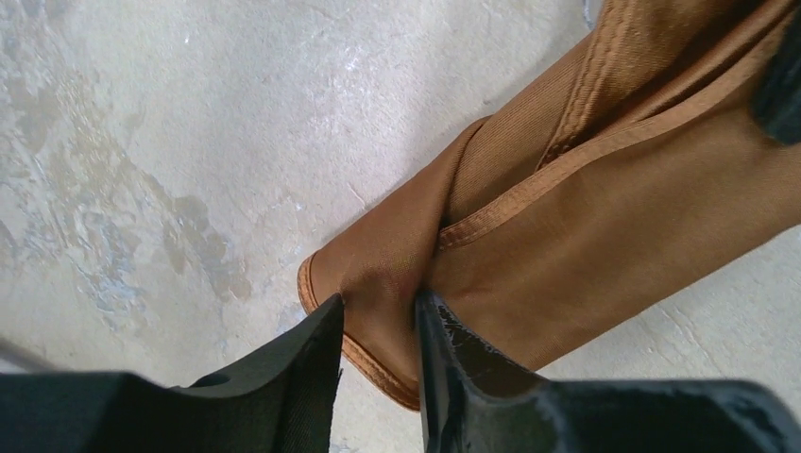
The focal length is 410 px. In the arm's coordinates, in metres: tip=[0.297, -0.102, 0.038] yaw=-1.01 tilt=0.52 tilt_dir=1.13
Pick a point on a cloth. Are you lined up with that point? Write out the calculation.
Cloth: at (607, 189)
Going straight down, the gripper lands at: (385, 298)
Offset right in the image ≈ 0.068 m
Offset up in the image ≈ 0.043 m
Image right, in the arm's axes = (cos(yaw), sin(yaw)) = (cos(-1.01), sin(-1.01)) = (0.532, -0.847)
Image up, in the arm's axes = (-sin(yaw), cos(yaw)) = (0.847, 0.532)
Move = offset right * image right + offset up * image up = 0.068 * (0.532, -0.847) + 0.043 * (0.847, 0.532) = (0.073, -0.035) m
New position = tip + move = (0.297, -0.102) + (0.073, -0.035) = (0.370, -0.137) m
Distance to move = sqrt(0.073^2 + (-0.035)^2) = 0.081 m
Lined up (within 0.02 m)? 0.081 >= 0.02, so no
